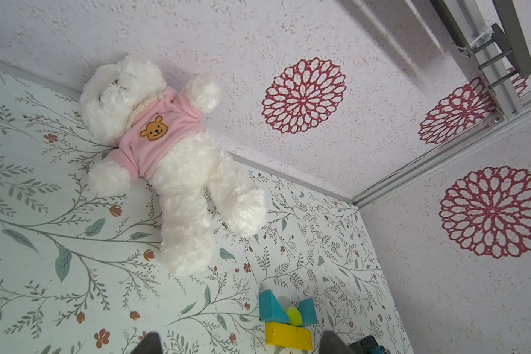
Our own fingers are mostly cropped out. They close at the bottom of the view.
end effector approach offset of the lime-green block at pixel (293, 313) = 22.8 cm
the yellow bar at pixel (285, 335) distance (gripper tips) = 33.9 cm
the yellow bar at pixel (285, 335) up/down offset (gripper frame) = Down: 26.6 cm
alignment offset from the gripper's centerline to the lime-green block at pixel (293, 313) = Right: 7.9 cm, then down: 25.2 cm
